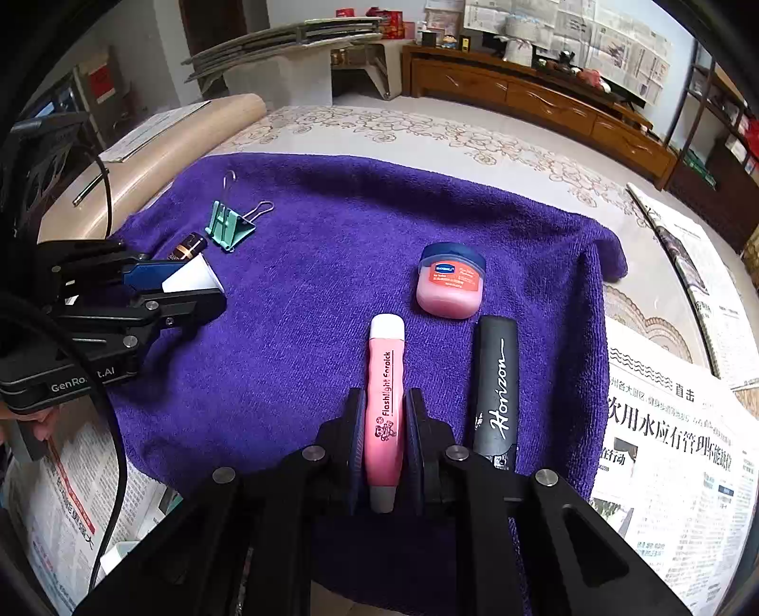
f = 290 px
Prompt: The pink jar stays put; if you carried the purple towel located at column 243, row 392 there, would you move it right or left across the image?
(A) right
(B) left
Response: (A) right

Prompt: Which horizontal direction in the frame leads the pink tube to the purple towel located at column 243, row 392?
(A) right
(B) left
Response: (B) left

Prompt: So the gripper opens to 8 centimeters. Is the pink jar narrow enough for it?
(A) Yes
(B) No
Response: (A) Yes

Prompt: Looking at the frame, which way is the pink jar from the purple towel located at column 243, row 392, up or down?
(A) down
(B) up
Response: (B) up

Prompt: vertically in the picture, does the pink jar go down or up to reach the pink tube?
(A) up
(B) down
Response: (B) down

